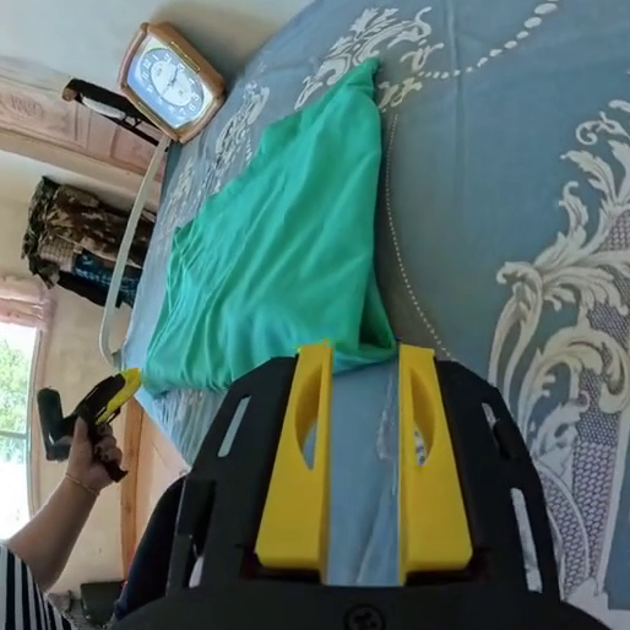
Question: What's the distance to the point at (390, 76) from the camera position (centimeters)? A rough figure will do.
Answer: Roughly 35 centimeters.

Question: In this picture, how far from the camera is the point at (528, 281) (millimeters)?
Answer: Roughly 172 millimeters.

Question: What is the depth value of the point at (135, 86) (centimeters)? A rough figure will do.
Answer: Roughly 107 centimeters.

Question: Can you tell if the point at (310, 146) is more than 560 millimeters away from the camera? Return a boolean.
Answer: False

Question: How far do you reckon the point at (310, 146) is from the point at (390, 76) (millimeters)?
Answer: Roughly 128 millimeters.

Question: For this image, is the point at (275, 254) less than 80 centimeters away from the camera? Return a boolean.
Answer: True

